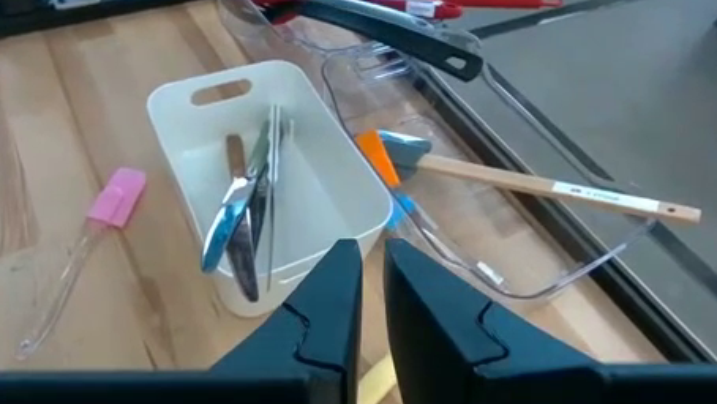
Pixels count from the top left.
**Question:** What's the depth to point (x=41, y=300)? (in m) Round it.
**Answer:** Estimated at 0.37 meters.

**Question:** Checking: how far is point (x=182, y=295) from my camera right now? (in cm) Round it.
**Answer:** Estimated at 40 centimeters.

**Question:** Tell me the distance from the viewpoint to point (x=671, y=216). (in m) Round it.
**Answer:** Looks like 0.37 meters.

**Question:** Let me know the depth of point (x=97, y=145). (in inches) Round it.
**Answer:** I'd estimate 18 inches.

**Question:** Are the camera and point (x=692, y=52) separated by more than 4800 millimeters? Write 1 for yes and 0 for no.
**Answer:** 0

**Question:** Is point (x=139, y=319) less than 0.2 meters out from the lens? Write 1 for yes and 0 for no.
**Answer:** 0

